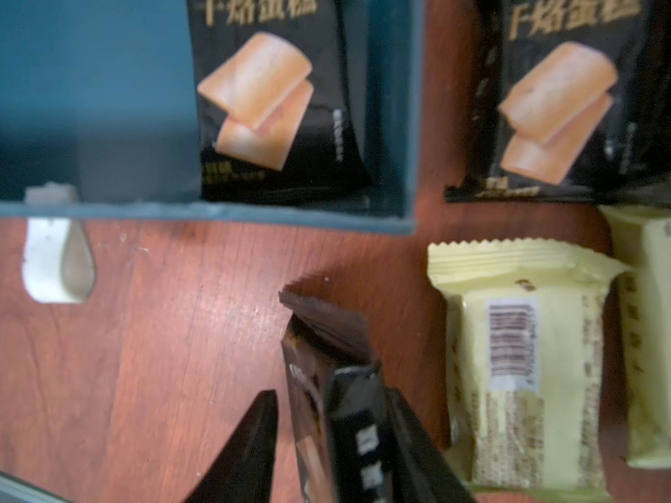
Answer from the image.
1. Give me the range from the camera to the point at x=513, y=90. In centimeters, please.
roughly 7.4 centimeters
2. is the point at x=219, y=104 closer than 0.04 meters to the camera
nope
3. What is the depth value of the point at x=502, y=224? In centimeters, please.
roughly 9.6 centimeters
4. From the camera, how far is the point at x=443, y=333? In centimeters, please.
roughly 10.2 centimeters
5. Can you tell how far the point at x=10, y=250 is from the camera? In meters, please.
roughly 0.119 meters
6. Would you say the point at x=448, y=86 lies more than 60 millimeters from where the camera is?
yep
